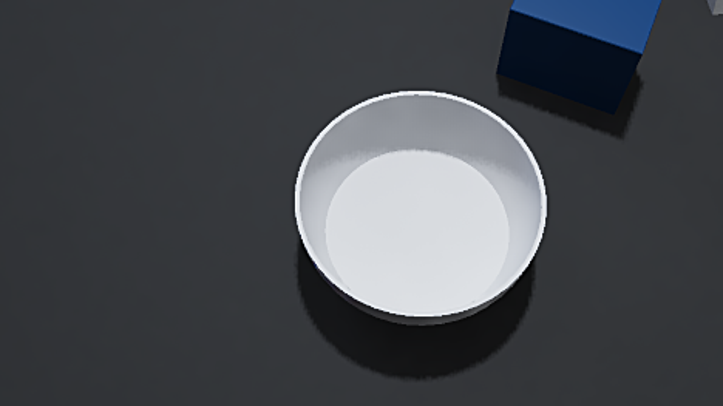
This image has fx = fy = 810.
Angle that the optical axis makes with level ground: 64°
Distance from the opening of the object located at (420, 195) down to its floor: 33 mm
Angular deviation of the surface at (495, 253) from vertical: 90°
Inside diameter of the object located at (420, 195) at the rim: 101 mm
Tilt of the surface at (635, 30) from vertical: 90°
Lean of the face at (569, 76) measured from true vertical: 0°
